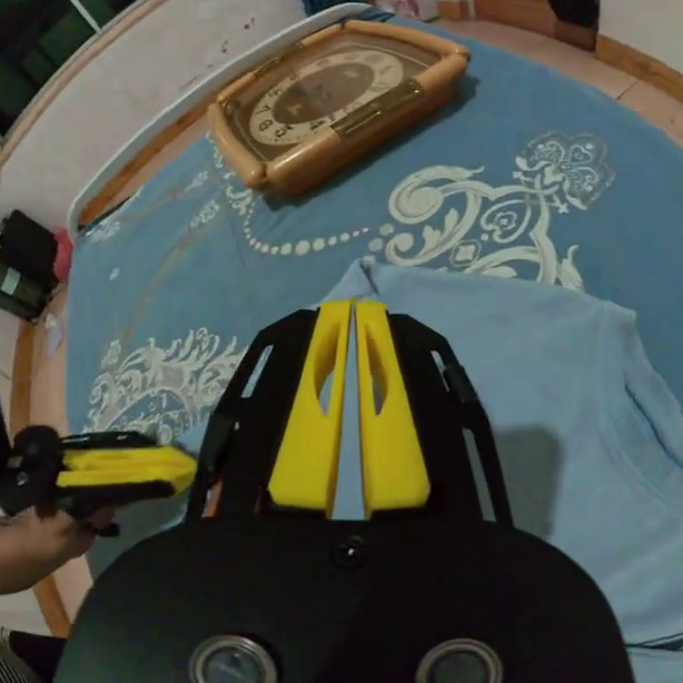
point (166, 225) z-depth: 0.497 m
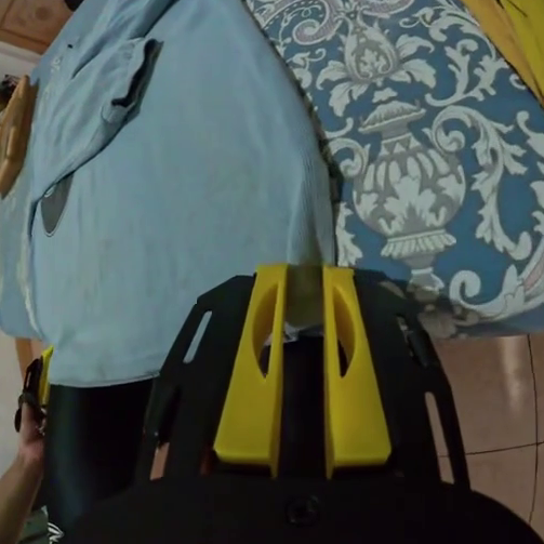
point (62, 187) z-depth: 0.543 m
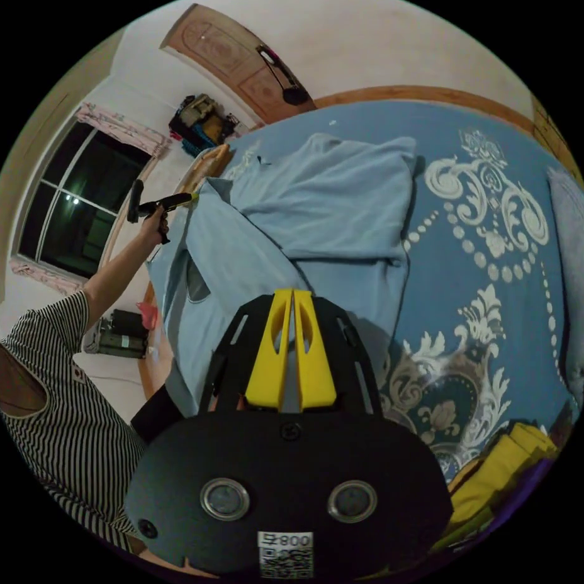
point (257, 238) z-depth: 0.360 m
